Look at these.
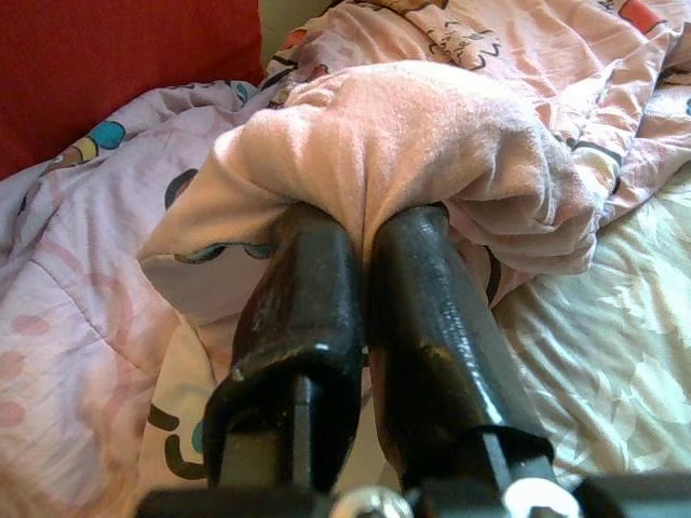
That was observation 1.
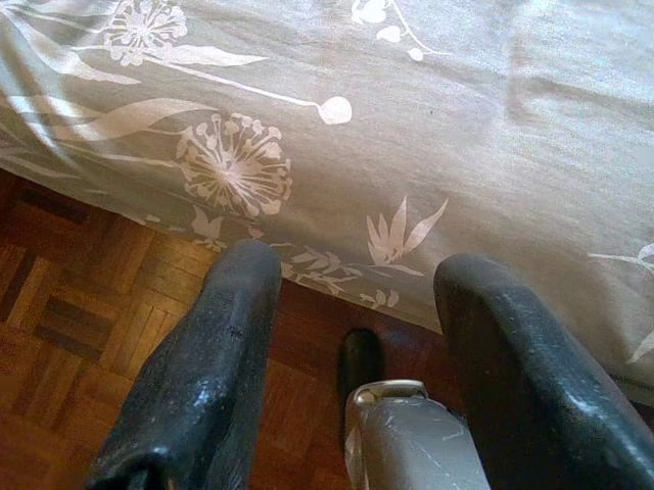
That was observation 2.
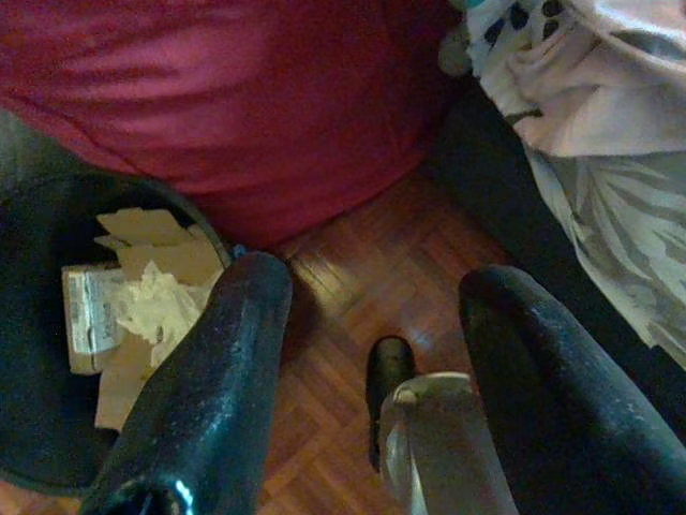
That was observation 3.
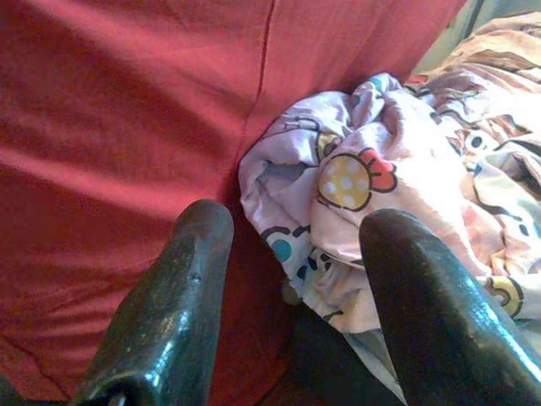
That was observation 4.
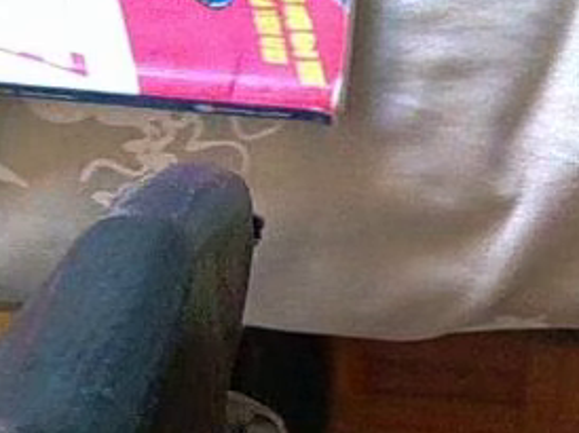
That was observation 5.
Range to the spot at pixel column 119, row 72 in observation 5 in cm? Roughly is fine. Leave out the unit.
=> 23
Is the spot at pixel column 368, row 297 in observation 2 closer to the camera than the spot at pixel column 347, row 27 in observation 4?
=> Yes
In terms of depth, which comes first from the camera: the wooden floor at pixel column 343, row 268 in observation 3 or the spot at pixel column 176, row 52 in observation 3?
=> spot at pixel column 176, row 52 in observation 3
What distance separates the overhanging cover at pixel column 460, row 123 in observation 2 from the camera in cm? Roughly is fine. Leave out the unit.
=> 26
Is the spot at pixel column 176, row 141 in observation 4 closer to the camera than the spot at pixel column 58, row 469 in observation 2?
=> Yes
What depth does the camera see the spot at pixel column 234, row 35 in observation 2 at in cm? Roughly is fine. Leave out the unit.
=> 28
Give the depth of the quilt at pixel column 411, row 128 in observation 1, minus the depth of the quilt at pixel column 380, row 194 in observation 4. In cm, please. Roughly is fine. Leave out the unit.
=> -28
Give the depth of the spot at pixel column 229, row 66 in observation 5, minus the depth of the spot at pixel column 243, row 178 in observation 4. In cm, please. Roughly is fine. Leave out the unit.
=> -20
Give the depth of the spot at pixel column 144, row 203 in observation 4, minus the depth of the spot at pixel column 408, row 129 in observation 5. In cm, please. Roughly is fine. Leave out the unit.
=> 5
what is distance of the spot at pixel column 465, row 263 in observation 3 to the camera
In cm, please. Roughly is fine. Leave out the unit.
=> 64
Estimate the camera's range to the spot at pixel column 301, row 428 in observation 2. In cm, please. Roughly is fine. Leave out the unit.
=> 70
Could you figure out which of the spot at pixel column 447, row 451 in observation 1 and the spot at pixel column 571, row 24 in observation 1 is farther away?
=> spot at pixel column 571, row 24 in observation 1
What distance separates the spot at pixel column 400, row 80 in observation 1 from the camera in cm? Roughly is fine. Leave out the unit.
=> 9
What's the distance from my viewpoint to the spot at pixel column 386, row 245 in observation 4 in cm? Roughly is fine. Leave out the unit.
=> 9
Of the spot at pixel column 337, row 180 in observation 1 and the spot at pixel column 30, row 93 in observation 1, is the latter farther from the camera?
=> Yes
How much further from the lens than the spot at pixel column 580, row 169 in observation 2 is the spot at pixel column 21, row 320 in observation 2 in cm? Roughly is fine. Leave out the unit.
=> 49
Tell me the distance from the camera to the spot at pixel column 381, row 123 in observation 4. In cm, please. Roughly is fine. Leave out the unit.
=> 45
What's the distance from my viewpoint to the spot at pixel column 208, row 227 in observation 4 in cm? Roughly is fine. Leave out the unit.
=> 8
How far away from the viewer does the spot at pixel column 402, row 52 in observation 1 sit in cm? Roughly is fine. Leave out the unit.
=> 59
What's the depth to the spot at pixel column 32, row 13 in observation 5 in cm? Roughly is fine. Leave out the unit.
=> 24
